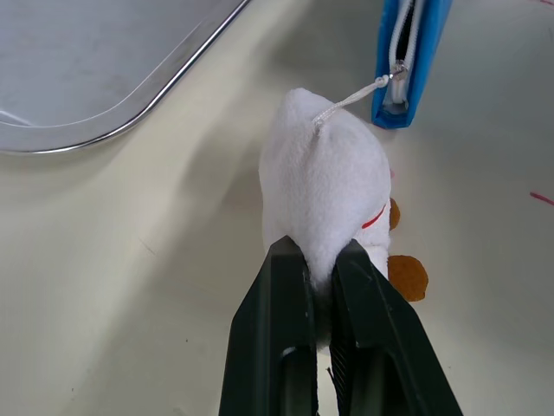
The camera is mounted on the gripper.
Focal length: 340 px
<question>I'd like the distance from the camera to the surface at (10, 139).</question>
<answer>126 mm</answer>
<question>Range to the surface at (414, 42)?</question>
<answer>130 mm</answer>
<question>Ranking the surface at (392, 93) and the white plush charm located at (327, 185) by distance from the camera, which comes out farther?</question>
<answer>The surface at (392, 93)</answer>
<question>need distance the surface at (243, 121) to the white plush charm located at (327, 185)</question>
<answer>99 mm</answer>
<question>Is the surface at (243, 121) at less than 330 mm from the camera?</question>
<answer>Yes</answer>
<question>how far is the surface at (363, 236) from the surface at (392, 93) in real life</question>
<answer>94 mm</answer>
